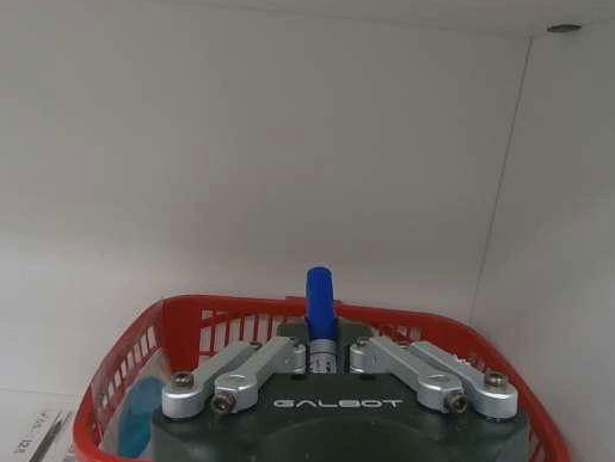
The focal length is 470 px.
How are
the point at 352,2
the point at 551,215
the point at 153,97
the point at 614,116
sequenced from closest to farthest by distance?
the point at 614,116 → the point at 352,2 → the point at 551,215 → the point at 153,97

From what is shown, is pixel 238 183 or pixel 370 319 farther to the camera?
pixel 370 319

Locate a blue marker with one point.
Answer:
[319, 300]

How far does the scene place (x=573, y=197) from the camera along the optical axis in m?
0.261

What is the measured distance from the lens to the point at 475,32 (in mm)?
321

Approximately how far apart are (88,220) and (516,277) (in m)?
0.316

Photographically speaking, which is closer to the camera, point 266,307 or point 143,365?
point 143,365

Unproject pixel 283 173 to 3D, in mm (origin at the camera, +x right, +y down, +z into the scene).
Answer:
(-18, -43, 349)

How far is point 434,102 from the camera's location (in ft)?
1.101

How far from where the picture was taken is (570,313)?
25.5 centimetres

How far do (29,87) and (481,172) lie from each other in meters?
0.337

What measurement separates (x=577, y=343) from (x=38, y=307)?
15.22 inches

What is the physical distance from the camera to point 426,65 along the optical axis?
328 millimetres

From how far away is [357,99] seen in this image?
1.096 feet

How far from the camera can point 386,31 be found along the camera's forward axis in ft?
1.052

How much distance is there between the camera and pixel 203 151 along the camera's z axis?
343 millimetres

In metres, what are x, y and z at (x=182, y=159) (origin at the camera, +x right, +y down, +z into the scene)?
(-0.093, -0.053, 0.345)

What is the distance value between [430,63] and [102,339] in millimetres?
339
